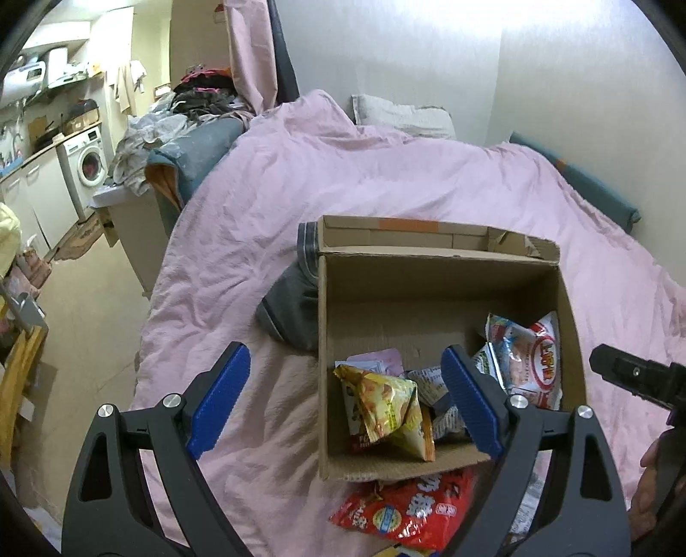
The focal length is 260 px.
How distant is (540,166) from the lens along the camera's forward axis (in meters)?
0.846

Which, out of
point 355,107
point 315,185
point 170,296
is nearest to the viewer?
point 170,296

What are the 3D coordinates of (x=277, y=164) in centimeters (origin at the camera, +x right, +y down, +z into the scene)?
(-16.4, -27.2, 59.6)

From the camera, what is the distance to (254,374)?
0.279 m

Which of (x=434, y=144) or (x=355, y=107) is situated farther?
(x=355, y=107)

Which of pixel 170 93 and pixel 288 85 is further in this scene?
pixel 288 85

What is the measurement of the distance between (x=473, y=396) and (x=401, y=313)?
0.235m

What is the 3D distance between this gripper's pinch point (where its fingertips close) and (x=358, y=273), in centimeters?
12.4

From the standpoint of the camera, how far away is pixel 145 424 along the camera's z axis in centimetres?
5.3

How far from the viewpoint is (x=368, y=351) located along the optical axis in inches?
11.27

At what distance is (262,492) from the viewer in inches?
6.97

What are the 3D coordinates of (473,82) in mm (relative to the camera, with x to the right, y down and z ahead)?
(844, -1267, 1236)

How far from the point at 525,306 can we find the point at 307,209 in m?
0.424

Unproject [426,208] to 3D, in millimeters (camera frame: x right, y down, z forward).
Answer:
(192, -155, 588)

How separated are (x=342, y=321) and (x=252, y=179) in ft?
1.159

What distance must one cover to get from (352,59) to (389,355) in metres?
1.580

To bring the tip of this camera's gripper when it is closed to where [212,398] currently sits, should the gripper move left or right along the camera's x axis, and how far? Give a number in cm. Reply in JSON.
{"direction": "left", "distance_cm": 4.3}

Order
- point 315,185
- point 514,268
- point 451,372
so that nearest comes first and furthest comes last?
1. point 451,372
2. point 514,268
3. point 315,185

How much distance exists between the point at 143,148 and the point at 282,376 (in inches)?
27.93

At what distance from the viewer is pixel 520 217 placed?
1.996 feet

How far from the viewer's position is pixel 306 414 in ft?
0.828

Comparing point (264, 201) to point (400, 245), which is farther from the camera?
point (264, 201)

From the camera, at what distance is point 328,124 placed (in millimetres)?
842

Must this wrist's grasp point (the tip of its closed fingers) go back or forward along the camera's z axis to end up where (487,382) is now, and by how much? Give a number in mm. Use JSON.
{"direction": "back", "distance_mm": 53}

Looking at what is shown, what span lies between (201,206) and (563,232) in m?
0.912

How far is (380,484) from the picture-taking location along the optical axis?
0.180m

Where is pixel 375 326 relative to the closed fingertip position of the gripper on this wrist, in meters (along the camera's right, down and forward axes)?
(0.036, 0.025, 0.171)
